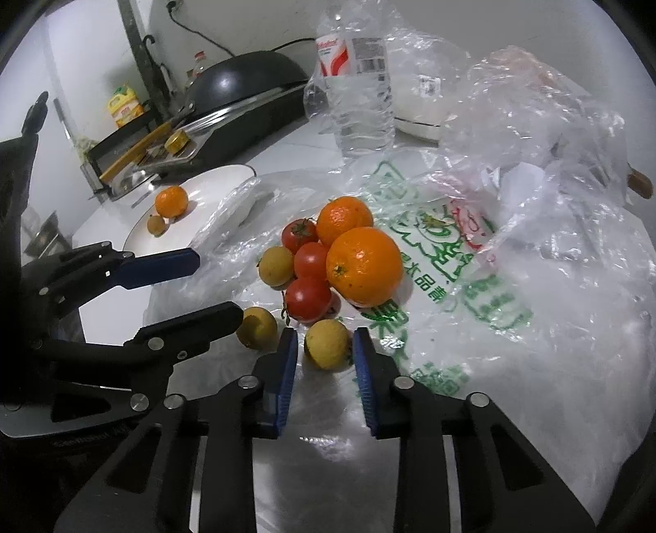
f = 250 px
How big is the depth gap between pixel (128, 181) and pixel (145, 222)? Round it. Write numbers in words. Answer: thirty centimetres
Can you tell if pixel (199, 69) is closer to the camera than pixel (420, 206)? (Y/N) Answer: N
Compute the depth of pixel (297, 415) in camera coordinates. Round it. Write numbers in words. Answer: eleven centimetres
Work out which of pixel (271, 202) and pixel (348, 446) is closer to the camera. Answer: pixel (348, 446)
